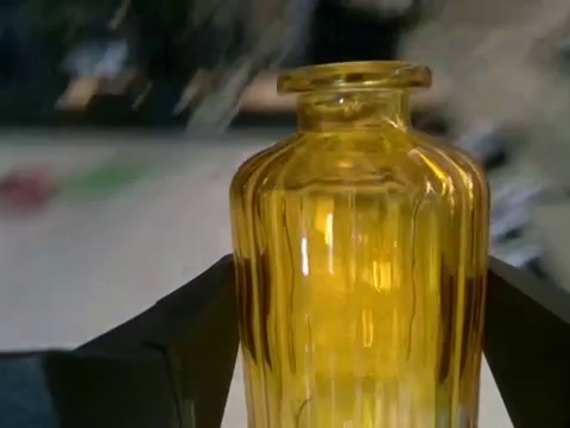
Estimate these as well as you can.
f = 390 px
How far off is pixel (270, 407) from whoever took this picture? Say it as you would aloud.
Four inches.
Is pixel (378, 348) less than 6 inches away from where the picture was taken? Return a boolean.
True
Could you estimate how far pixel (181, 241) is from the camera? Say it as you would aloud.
Fifteen inches.
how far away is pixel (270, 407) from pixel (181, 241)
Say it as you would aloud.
Twelve inches.
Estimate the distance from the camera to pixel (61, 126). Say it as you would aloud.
Twenty-one inches.
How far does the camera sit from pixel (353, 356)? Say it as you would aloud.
Three inches.
